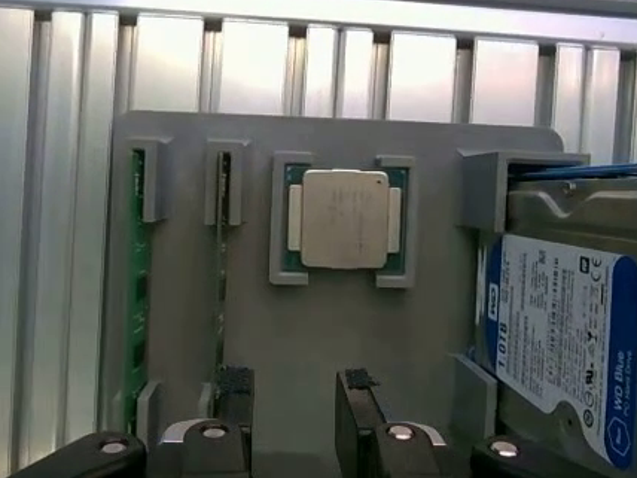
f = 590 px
- the spot at pixel (45, 8)–the CPU at (347, 219) distance: 172 mm
- camera range to the spot at pixel (104, 73): 262 mm
- depth to the spot at pixel (429, 347): 281 mm
- the spot at pixel (488, 40) depth estimate: 280 mm
- depth reading for the CPU at (347, 219): 258 mm
- true distance the spot at pixel (225, 63) to the spot at pixel (429, 347): 163 mm
- the spot at pixel (45, 8) depth value: 258 mm
